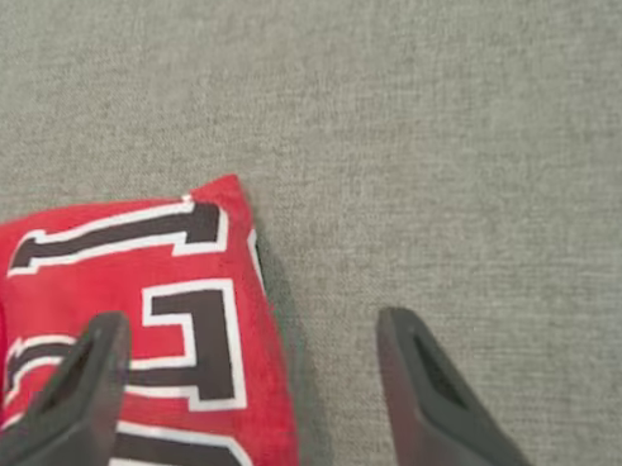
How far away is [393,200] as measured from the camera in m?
0.16

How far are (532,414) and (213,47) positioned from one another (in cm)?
13.4

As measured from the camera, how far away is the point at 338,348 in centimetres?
14.7

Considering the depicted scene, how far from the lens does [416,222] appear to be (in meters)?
0.15

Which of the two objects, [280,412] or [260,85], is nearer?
[280,412]

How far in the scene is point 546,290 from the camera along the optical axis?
142 millimetres

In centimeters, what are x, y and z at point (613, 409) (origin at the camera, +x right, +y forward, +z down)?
(6.0, 13.1, 3.6)

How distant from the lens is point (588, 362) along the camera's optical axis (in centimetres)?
13.5

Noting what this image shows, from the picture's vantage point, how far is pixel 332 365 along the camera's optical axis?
146 millimetres

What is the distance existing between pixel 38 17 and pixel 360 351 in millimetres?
172

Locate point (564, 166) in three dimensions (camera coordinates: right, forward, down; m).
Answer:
(0.057, 0.152, -0.015)

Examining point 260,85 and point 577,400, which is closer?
point 577,400

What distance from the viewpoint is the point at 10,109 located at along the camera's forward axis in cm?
20.6

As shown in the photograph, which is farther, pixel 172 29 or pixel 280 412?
pixel 172 29

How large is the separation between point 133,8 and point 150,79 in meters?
0.03

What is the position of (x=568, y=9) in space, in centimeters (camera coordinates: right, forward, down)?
(6.3, 16.8, -5.5)

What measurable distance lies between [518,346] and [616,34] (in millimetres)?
81

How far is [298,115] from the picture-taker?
0.17 meters

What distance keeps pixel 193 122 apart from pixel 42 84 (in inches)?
2.54

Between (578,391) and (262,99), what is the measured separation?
0.354 feet

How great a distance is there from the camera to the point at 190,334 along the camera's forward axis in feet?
0.46
